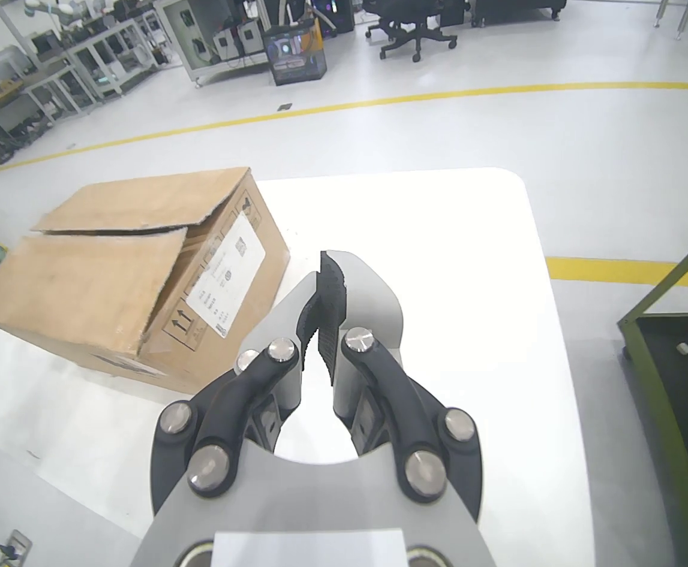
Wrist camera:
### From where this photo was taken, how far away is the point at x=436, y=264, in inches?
The point at x=436, y=264 sits about 15.9 inches away.

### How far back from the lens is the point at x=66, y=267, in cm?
Close to 27.6 centimetres.

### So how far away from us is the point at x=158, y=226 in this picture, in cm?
Close to 28.1 centimetres.

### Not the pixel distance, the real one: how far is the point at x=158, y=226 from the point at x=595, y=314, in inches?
I'd say 46.2 inches.

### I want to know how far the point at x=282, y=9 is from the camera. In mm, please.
Depth: 2345 millimetres.

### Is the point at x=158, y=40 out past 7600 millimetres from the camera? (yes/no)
No.

